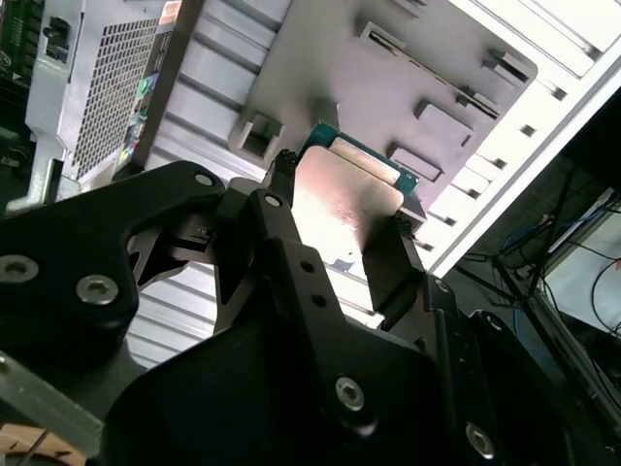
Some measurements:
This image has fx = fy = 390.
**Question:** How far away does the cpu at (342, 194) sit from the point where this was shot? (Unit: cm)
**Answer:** Approx. 14.4 cm

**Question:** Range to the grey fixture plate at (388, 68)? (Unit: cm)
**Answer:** Approx. 34.0 cm

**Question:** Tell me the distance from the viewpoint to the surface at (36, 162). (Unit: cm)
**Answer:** Approx. 23.4 cm

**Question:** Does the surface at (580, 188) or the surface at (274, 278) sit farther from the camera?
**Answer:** The surface at (580, 188)

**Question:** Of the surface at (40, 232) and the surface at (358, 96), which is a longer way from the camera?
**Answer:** The surface at (358, 96)

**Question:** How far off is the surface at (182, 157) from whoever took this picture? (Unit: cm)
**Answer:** Approx. 39.6 cm

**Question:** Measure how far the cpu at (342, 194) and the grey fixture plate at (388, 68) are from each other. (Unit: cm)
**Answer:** Approx. 24.3 cm

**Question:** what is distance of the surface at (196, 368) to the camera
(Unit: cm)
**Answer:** Approx. 6.2 cm

